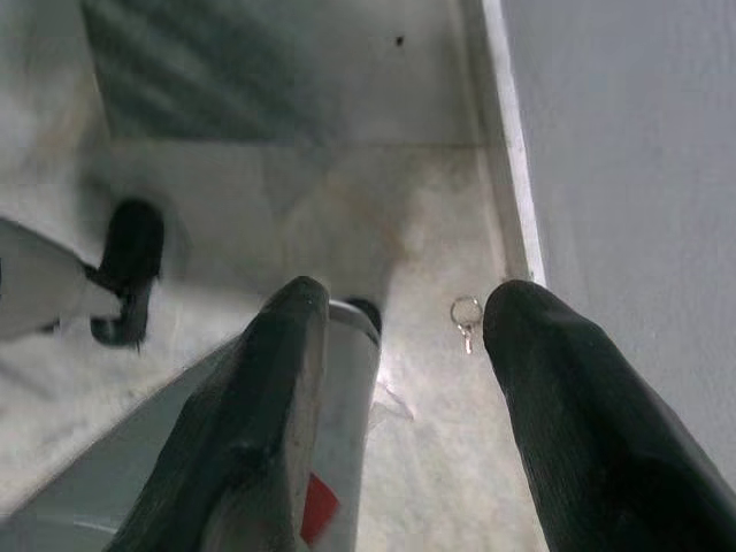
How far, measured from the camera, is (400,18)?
23.21 inches

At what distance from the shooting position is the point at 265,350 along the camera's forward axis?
0.069 meters

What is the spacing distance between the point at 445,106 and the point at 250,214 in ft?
0.945

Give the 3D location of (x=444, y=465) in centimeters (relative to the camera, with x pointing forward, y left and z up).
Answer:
(63.2, -10.4, -26.2)

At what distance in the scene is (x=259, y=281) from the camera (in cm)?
61.4

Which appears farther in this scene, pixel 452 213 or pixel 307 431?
pixel 452 213

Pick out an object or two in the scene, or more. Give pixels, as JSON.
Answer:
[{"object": "small metal ring", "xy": [464, 312]}]

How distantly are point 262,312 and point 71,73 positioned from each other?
68.0 cm

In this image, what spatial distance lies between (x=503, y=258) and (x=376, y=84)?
277 mm

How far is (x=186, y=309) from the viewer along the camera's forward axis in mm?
617

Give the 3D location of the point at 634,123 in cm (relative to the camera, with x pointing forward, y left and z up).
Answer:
(31.6, -18.1, 10.1)

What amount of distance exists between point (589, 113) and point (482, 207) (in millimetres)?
241

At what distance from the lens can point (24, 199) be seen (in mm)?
605

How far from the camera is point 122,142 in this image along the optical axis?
1.968 feet

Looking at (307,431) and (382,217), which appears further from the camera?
(382,217)

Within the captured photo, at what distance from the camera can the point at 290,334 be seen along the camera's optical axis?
0.072m

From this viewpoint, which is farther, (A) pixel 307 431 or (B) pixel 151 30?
(B) pixel 151 30

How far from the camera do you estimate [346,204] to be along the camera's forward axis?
607 millimetres
